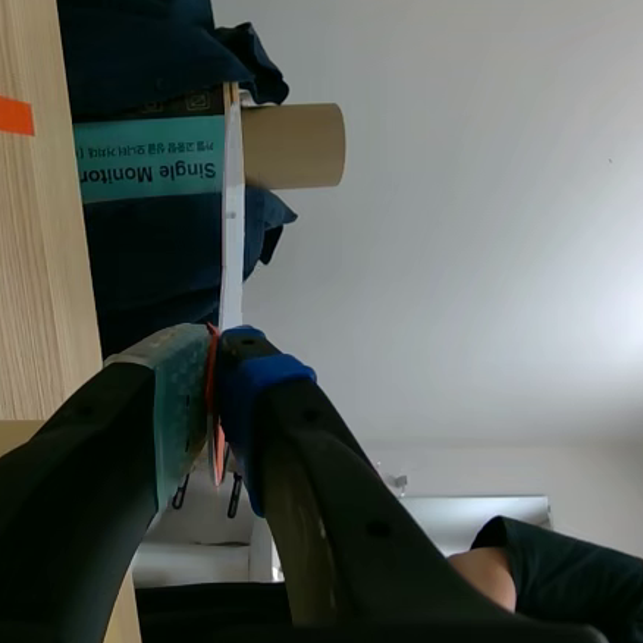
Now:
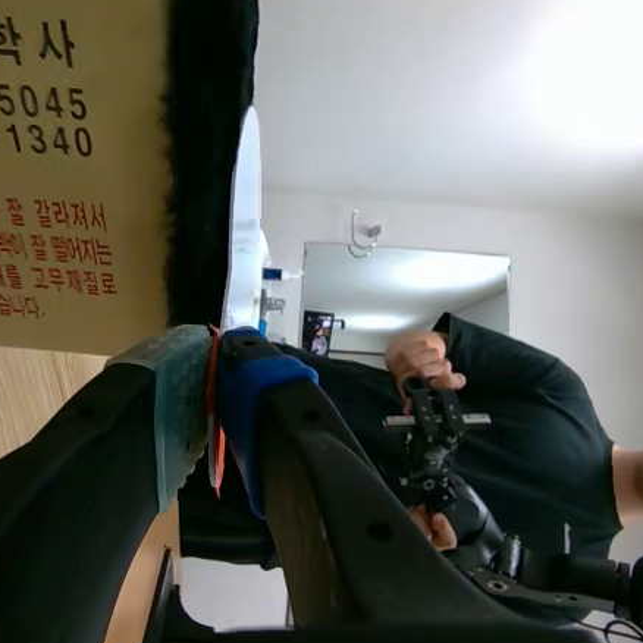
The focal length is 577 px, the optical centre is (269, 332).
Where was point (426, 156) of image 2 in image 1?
[439, 408]
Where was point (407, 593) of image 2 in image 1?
on the gripper
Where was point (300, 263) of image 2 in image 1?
hidden
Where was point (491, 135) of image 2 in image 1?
[497, 386]
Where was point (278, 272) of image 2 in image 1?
hidden
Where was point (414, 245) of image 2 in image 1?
[445, 491]
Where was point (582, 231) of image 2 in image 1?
[615, 460]
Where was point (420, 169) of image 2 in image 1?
[436, 419]
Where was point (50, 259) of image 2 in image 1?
out of view
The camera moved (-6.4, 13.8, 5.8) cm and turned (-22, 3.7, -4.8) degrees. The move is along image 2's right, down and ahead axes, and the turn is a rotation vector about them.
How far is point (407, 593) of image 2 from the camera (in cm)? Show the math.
Match in image 1: it moves with the camera, so can't triangulate
Estimated depth: about 5.9 cm
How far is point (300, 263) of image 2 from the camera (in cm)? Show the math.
Match in image 1: hidden, so can't triangulate
Estimated depth: about 255.2 cm
